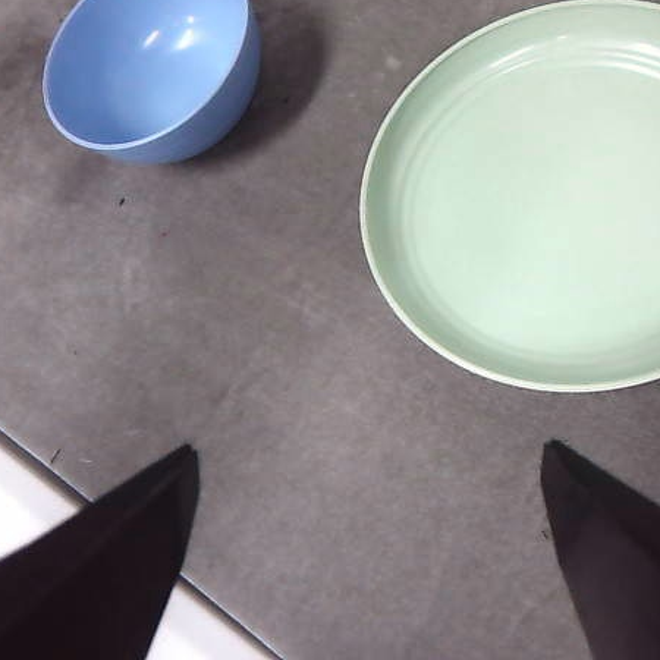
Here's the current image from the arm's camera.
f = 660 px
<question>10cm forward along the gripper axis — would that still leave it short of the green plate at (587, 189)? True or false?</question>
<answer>True</answer>
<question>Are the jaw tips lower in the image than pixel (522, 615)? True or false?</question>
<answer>False</answer>
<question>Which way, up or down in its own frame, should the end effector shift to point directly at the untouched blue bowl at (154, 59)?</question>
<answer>Up</answer>
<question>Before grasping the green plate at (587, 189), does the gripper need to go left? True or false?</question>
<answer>False</answer>
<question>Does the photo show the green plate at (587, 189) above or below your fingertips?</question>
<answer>Above</answer>
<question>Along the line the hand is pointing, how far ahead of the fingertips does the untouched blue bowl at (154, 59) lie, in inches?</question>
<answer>Approx. 14.0in</answer>
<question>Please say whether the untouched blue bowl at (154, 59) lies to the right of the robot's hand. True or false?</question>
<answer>False</answer>
